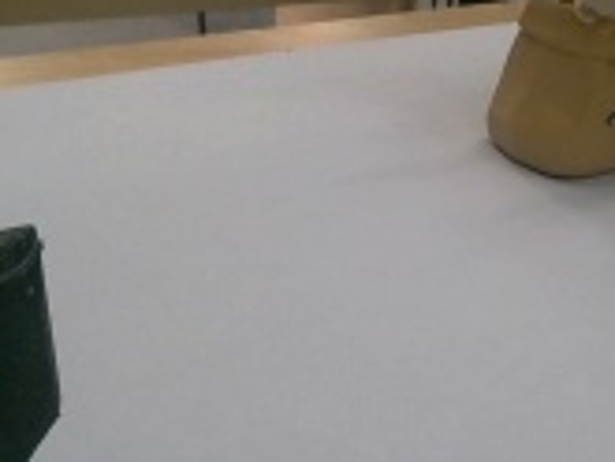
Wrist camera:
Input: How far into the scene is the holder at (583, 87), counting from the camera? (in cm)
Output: Estimated at 35.7 cm.
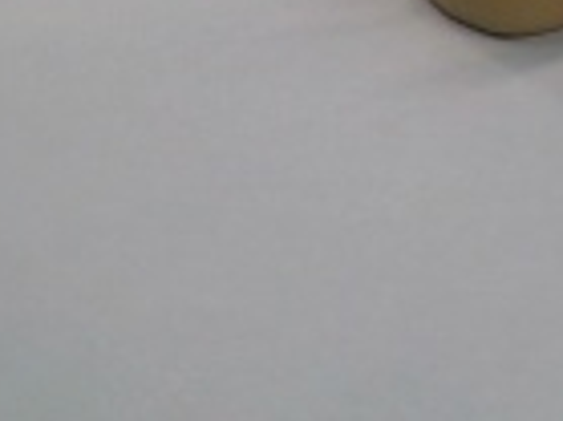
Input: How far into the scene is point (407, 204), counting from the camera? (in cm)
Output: Estimated at 27.4 cm.
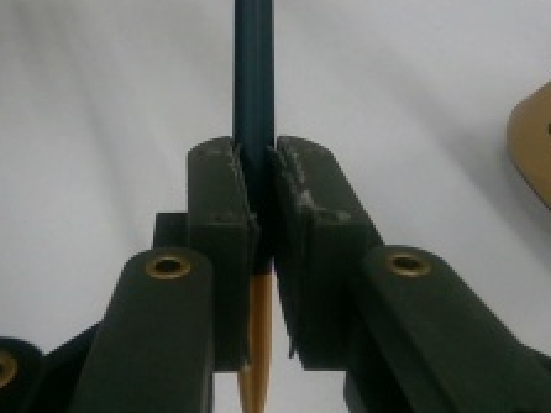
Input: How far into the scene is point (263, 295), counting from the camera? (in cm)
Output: Estimated at 10.4 cm.
